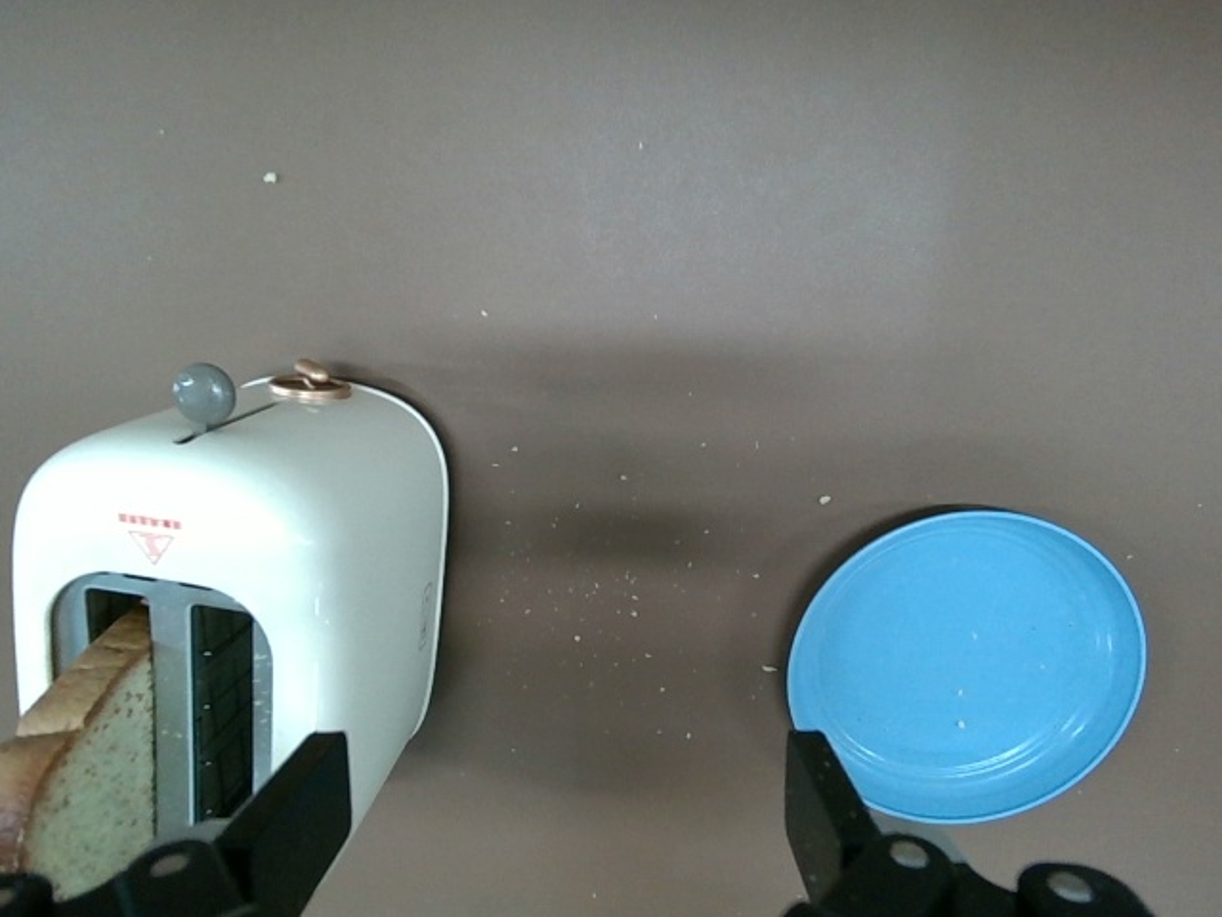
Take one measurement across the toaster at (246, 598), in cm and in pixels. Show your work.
Actual size ≈ 19.1 cm
Opposite edges: (14, 598), (440, 598)
Apparent size = 440 − 14 = 426 px
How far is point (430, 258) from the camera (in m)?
0.40
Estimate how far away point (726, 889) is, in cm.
49.3
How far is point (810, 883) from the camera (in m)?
0.13
